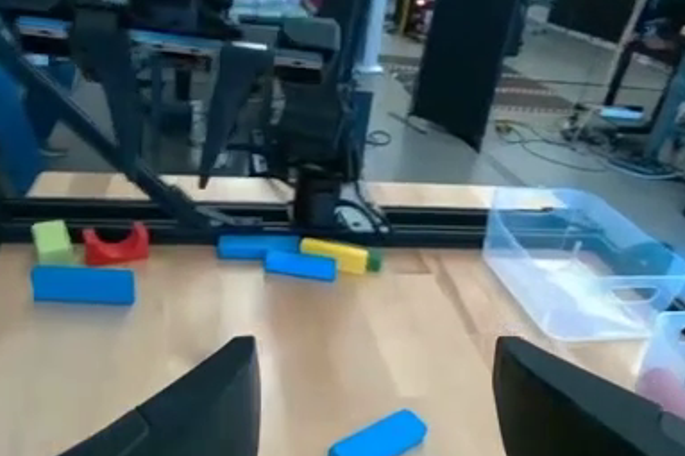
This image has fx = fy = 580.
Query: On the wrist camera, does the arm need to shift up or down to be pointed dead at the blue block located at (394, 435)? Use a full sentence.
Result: Pointing the TCP at the blue block located at (394, 435) means moving it in the image down.
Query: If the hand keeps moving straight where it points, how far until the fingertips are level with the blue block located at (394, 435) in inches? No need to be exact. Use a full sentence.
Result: In the pointing direction, the distance still to close between the jaws and the blue block located at (394, 435) is 10 in.
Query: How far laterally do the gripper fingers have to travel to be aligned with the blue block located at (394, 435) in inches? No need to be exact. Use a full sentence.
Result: With respect to the gripper tips, the lateral displacement of the blue block located at (394, 435) is 2 in right.
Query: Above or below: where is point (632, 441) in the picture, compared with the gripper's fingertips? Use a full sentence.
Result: Point (632, 441) appears below the gripper's fingertips in the picture.
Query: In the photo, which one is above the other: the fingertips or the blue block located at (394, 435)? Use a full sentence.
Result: The fingertips appear above the blue block located at (394, 435) in the photo.
